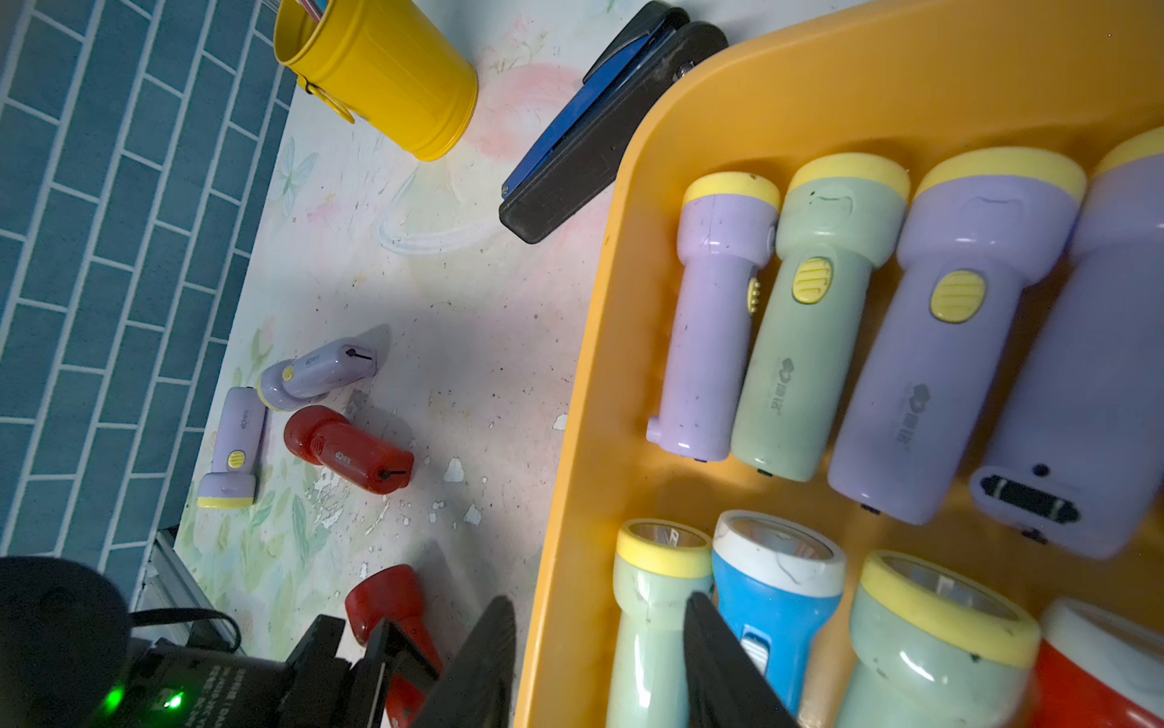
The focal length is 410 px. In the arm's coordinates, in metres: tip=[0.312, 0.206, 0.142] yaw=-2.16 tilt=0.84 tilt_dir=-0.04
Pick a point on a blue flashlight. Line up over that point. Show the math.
Blue flashlight: at (778, 565)
Going straight down, the gripper lands at: (701, 552)
Offset right in the image ≈ 0.032 m
Offset up in the image ≈ 0.001 m
Image right, in the arm's axes = (cos(yaw), sin(yaw)) = (cos(-2.16), sin(-2.16)) = (-0.556, -0.831)
Image up, in the arm's axes = (-sin(yaw), cos(yaw)) = (0.831, -0.556)
Move = offset right × image right + offset up × image up = 0.032 × (-0.556, -0.831) + 0.001 × (0.831, -0.556) = (-0.017, -0.027) m
Target = tip + move = (0.312, 0.206) + (-0.017, -0.027) = (0.295, 0.179) m
Length of the move = √((-0.017)² + (-0.027)²) = 0.032 m
Lined up before moving (within 0.02 m)? 0.032 ≥ 0.02, so no
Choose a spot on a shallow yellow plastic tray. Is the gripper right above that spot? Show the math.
Shallow yellow plastic tray: at (915, 82)
Going straight down, the gripper lands at: (701, 552)
Offset right in the image ≈ 0.092 m
Offset up in the image ≈ 0.163 m
Image right, in the arm's axes = (cos(yaw), sin(yaw)) = (cos(-2.16), sin(-2.16)) = (-0.556, -0.831)
Image up, in the arm's axes = (-sin(yaw), cos(yaw)) = (0.831, -0.556)
Move = offset right × image right + offset up × image up = 0.092 × (-0.556, -0.831) + 0.163 × (0.831, -0.556) = (0.084, -0.167) m
Target = tip + move = (0.312, 0.206) + (0.084, -0.167) = (0.396, 0.039) m
Length of the move = √(0.084² + (-0.167)²) = 0.187 m
Lined up (within 0.02 m)? 0.187 ≥ 0.02, so no
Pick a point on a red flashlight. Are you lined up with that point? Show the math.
Red flashlight: at (321, 438)
Going straight down, the gripper lands at: (701, 552)
Offset right in the image ≈ -0.307 m
Offset up in the image ≈ 0.056 m
Image right, in the arm's axes = (cos(yaw), sin(yaw)) = (cos(-2.16), sin(-2.16)) = (-0.556, -0.831)
Image up, in the arm's axes = (-sin(yaw), cos(yaw)) = (0.831, -0.556)
Move = offset right × image right + offset up × image up = -0.307 × (-0.556, -0.831) + 0.056 × (0.831, -0.556) = (0.217, 0.224) m
Target = tip + move = (0.312, 0.206) + (0.217, 0.224) = (0.529, 0.430) m
Length of the move = √(0.217² + 0.224²) = 0.312 m
Lined up (within 0.02 m)? 0.312 ≥ 0.02, so no
